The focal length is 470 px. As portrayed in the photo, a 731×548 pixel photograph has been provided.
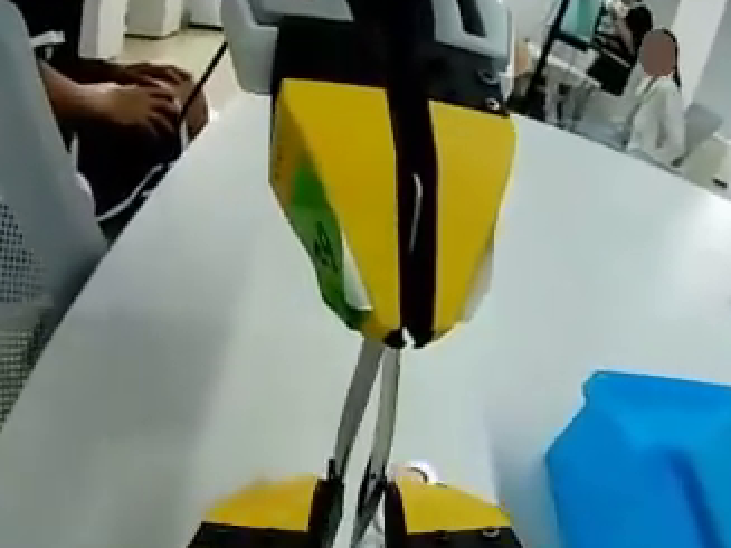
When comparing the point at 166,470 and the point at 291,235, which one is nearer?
the point at 166,470

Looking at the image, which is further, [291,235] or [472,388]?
[291,235]

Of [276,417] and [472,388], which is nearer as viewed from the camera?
[276,417]

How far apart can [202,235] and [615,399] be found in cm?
24.9

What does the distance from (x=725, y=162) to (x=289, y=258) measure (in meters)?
3.820

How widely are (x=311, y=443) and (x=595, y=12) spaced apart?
200.9 centimetres

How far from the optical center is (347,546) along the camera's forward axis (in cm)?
15.3

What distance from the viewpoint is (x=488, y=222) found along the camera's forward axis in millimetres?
90

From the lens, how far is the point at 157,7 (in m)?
3.241

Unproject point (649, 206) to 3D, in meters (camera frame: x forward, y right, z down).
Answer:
(0.581, 0.404, -0.094)

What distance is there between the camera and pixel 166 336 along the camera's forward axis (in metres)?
0.213

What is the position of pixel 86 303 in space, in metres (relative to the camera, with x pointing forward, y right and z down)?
(0.213, -0.144, 0.015)

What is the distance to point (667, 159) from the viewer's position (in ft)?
6.276

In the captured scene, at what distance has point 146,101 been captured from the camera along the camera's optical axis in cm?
71.6

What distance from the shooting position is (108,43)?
2.738 meters

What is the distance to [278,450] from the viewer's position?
0.181m

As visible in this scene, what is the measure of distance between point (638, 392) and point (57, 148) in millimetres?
320

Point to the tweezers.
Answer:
(354, 408)
